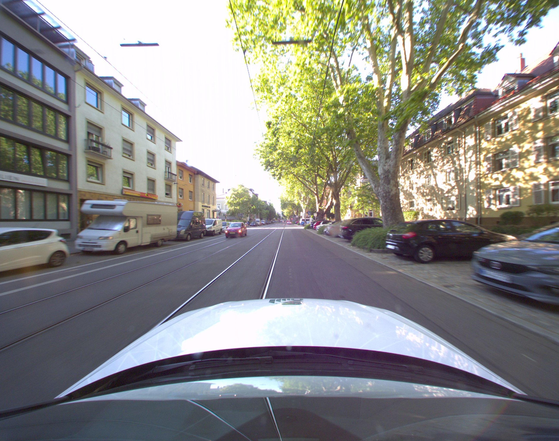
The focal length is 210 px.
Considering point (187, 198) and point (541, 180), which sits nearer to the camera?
point (541, 180)

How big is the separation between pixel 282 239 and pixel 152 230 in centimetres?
922

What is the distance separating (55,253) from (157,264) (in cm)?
401

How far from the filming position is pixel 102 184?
1799cm

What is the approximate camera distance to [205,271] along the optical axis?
21.4ft

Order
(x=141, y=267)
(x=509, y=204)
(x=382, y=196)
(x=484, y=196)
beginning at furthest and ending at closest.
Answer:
(x=484, y=196) > (x=509, y=204) > (x=382, y=196) > (x=141, y=267)

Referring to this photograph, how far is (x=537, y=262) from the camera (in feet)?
11.3

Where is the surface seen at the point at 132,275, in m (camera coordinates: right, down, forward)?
(-4.49, 1.64, 6.21)

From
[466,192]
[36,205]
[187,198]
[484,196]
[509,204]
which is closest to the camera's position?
[36,205]

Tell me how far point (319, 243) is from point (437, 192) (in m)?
18.9

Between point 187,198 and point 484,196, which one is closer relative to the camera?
point 484,196

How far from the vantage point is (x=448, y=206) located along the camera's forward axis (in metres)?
22.6

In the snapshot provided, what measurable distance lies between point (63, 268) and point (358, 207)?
46018 mm

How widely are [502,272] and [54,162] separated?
79.4ft

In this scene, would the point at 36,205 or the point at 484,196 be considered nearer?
the point at 36,205

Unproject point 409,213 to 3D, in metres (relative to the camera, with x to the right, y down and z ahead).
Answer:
(14.86, -0.72, 24.69)

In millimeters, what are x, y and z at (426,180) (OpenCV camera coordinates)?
(17761, -4749, 25982)

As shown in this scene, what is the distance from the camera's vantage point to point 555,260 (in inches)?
131

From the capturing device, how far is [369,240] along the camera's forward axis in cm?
1031

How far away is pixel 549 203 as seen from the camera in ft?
46.3

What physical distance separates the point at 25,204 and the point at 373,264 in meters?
20.1

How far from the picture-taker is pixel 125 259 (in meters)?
9.41

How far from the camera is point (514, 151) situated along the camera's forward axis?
16.1 meters
